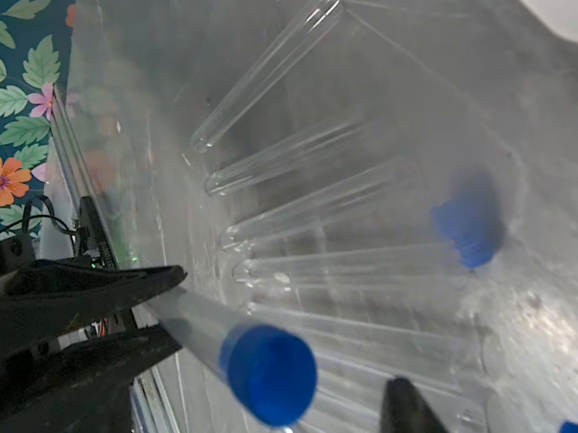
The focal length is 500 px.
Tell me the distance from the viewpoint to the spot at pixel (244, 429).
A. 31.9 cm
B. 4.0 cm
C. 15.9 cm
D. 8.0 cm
A
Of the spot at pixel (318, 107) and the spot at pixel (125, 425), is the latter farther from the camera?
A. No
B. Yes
A
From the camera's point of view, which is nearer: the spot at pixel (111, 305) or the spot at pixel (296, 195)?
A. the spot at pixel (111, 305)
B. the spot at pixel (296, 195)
A
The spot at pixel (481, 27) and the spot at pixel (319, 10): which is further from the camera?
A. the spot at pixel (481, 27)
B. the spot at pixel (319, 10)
B
